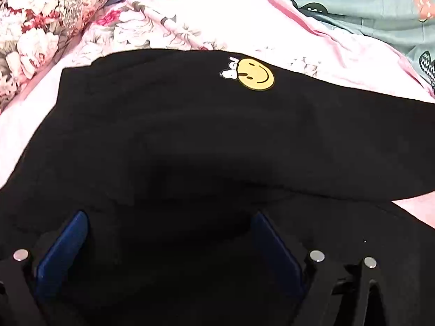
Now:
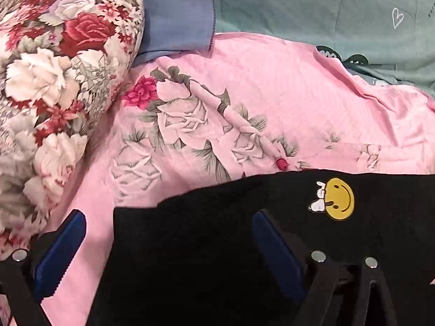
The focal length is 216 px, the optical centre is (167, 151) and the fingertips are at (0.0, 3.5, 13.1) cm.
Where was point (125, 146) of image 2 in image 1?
[85, 44]
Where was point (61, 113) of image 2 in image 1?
[42, 18]
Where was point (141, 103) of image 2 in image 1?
[105, 23]
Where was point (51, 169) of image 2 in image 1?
[28, 51]
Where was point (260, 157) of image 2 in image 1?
[188, 49]
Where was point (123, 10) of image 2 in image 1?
out of view
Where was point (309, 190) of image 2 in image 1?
[221, 62]
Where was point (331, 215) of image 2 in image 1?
[244, 83]
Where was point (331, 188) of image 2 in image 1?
[245, 64]
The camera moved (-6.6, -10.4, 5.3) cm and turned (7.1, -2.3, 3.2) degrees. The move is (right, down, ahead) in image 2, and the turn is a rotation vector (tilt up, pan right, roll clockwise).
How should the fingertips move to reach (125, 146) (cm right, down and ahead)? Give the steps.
In image 1: (85, 44)
Lens distortion: too large to triangulate
Depth by eye ≈ 23.1 cm
Right of the camera = (x - centre x) · depth / focal length = (125 - 167) · 23.1 / 216 = -4.5 cm
Down from the camera = (y - centre y) · depth / focal length = (146 - 151) · 23.1 / 216 = -0.5 cm
From the fingertips = (right, down, depth) - fingertips = (-4.5, -0.5, 23.1) - (0.0, 3.5, 13.1) = (-4.5, -4.0, 10.0) cm
Would the fingertips close on that exact spot? no
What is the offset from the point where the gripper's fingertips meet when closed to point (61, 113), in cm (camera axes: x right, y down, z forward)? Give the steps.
In image 1: (42, 18)
Lens distortion: too large to triangulate
Depth by eye ≈ 17.9 cm
Right of the camera ≈ -9.8 cm
Down from the camera ≈ -3.5 cm
From the fingertips = (right, down, depth) - fingertips = (-9.8, -3.5, 17.9) - (0.0, 3.5, 13.1) = (-9.8, -7.0, 4.8) cm
Would the fingertips close on that exact spot? no
